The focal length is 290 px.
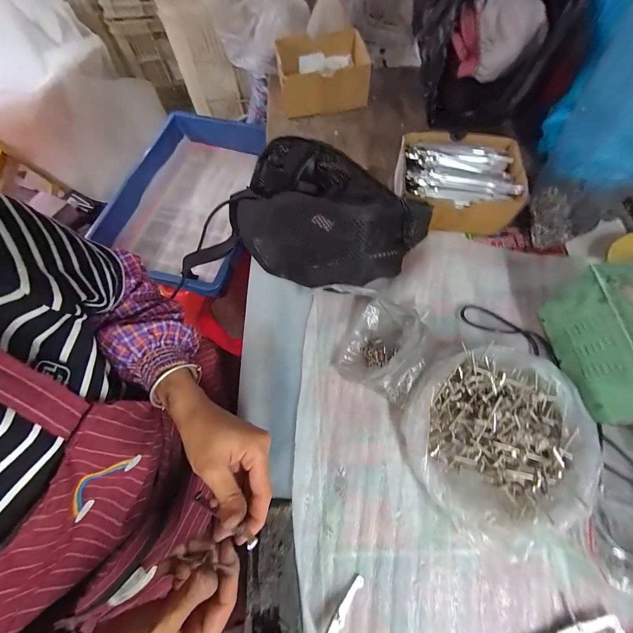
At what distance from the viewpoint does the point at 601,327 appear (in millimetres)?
301

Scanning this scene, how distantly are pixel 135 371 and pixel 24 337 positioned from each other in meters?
0.11

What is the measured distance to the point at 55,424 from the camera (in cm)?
20.4

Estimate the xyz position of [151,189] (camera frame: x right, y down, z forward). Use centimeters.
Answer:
(-37.3, -28.7, 66.3)

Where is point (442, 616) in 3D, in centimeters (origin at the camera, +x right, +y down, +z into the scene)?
(11.8, 28.0, 27.3)

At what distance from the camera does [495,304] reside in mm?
389

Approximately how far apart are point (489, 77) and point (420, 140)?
14.3 cm

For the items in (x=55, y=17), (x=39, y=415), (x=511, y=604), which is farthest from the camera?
(x=55, y=17)

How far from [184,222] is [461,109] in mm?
580

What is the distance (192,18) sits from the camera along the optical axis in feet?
2.50

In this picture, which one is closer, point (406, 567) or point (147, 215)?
point (406, 567)

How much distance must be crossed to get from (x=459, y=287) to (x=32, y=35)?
180.4cm

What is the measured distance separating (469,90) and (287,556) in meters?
0.70

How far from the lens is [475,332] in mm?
368

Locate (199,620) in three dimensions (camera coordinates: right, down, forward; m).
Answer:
(-0.092, 0.239, 0.230)

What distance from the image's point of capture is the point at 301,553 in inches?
11.36

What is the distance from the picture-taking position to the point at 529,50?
42.5 centimetres

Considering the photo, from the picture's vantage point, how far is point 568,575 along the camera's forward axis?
0.921ft

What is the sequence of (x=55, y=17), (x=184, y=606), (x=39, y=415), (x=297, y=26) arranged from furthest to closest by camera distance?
(x=55, y=17) > (x=297, y=26) > (x=184, y=606) > (x=39, y=415)

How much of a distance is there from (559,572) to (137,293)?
20.44 inches

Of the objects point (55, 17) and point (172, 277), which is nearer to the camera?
point (172, 277)

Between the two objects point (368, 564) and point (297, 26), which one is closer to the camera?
point (368, 564)

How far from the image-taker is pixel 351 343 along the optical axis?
1.222 feet
